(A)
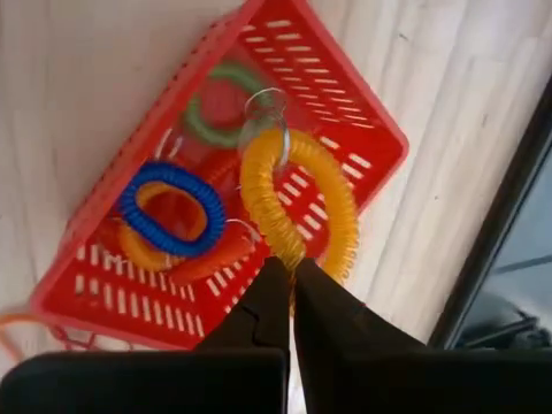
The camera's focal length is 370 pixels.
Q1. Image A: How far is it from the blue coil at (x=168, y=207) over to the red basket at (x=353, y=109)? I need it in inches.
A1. 4.0 in

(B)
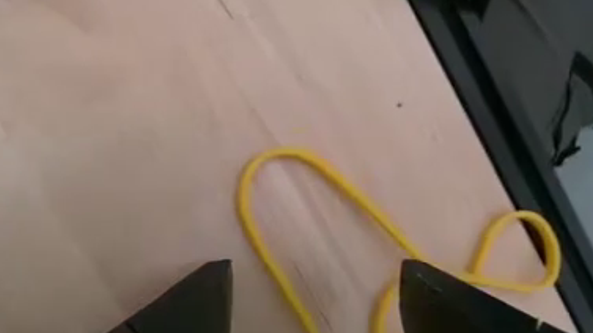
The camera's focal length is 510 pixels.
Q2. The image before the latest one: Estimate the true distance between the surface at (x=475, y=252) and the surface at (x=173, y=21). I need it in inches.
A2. 14.5 in

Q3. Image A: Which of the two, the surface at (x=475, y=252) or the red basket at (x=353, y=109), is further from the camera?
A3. the surface at (x=475, y=252)

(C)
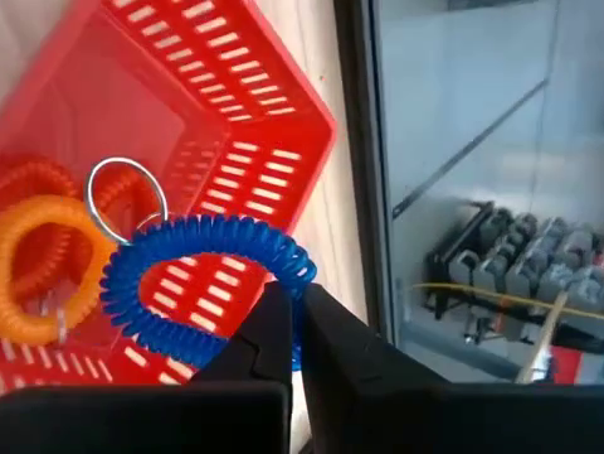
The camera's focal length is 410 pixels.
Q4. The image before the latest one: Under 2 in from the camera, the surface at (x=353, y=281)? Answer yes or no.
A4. no

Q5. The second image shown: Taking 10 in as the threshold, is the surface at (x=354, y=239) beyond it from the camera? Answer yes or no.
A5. no

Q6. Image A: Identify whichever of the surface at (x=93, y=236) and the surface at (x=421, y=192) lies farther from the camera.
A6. the surface at (x=421, y=192)

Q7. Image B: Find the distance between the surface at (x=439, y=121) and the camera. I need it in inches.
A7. 5.2 in

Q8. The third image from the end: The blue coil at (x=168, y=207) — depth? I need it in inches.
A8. 7.2 in

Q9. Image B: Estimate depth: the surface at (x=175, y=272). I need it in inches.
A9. 3.9 in

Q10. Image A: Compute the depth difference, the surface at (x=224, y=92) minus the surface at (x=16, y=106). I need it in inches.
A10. 1.5 in

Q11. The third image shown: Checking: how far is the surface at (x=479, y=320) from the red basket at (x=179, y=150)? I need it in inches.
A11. 117.1 in

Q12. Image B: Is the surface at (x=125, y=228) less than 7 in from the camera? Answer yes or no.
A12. yes

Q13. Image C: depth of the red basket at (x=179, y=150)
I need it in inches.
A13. 7.4 in

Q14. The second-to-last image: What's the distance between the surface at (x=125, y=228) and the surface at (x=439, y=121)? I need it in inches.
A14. 3.2 in

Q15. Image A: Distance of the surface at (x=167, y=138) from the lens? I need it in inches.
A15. 7.0 in

